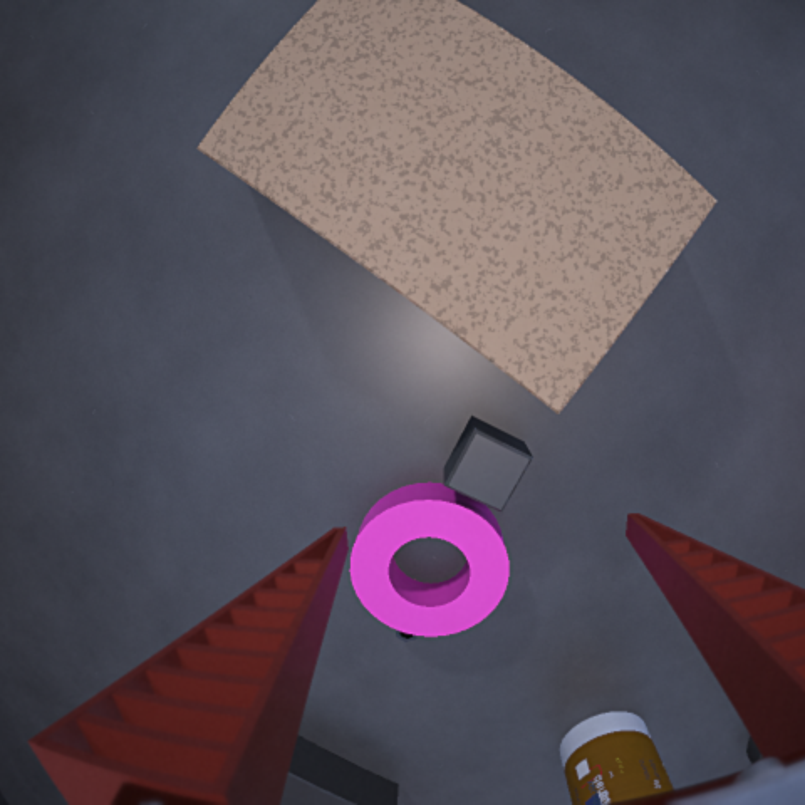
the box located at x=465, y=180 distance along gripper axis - 4.5 centimetres
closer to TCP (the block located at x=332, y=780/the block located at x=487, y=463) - the block located at x=487, y=463
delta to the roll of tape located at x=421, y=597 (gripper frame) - left by 1.9 centimetres, down by 6.6 centimetres, forward by 7.7 centimetres
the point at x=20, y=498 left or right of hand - left
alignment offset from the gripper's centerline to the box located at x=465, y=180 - left by 0.4 centimetres, up by 8.8 centimetres
